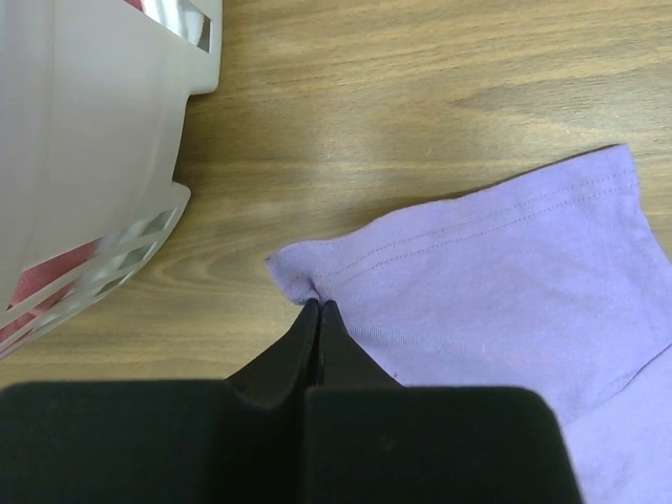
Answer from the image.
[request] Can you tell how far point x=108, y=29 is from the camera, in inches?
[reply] 4.2 in
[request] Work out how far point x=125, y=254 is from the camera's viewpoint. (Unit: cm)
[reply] 18.2 cm
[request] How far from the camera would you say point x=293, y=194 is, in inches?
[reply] 8.6 in
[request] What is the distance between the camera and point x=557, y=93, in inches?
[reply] 7.5 in
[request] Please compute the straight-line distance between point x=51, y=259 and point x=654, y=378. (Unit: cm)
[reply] 27.3 cm
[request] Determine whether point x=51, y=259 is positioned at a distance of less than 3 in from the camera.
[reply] No
